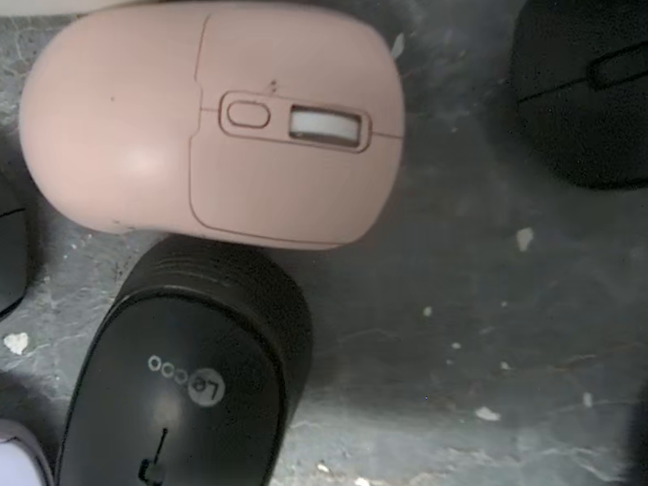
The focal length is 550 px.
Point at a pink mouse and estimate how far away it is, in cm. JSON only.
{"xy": [215, 121], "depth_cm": 13.0}
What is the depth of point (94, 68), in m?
0.138
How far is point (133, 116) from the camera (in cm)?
13.3
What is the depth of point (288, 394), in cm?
14.1
